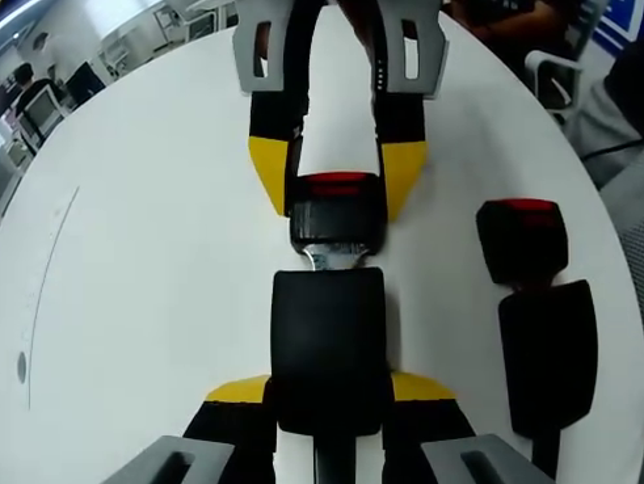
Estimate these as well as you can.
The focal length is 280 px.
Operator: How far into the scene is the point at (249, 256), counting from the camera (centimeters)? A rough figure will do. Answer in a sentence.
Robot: Along the camera's viewing axis, the point at (249, 256) is 16 cm out.
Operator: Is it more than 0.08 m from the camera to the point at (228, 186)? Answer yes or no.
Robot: yes
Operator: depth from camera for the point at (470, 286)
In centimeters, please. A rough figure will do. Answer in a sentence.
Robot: The point at (470, 286) appears at a camera distance of 13 cm.
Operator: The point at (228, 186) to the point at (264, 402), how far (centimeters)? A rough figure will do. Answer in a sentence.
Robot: A straight line from the point at (228, 186) to the point at (264, 402) would be 15 cm long.
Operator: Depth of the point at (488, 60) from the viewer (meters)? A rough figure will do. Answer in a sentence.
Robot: Seen from the camera, the point at (488, 60) lies at a depth of 0.24 m.
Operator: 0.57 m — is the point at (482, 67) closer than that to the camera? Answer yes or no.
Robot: yes
